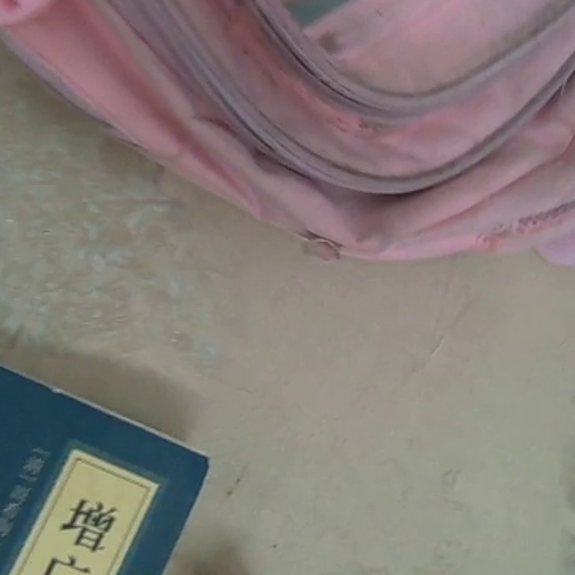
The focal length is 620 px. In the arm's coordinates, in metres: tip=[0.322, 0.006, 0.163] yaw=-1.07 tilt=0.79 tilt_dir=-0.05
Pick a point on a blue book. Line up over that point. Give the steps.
Blue book: pixel (22, 424)
Spot straight below the gripper: (96, 383)
Gap right in the image ≈ -0.025 m
Gap up in the image ≈ -0.011 m
Image right, in the arm's axes = (cos(yaw), sin(yaw)) = (cos(-1.07), sin(-1.07)) = (0.480, -0.877)
Image up, in the arm's axes = (-sin(yaw), cos(yaw)) = (0.877, 0.480)
Move = gap right × image right + gap up × image up = -0.025 × (0.480, -0.877) + (-0.011) × (0.877, 0.480) = (-0.022, 0.017) m
Target = tip + move = (0.322, 0.006) + (-0.022, 0.017) = (0.300, 0.023) m
Length of the move = √((-0.022)² + 0.017²) = 0.028 m
Lined up before moving (within 0.02 m)? 0.028 ≥ 0.02, so no
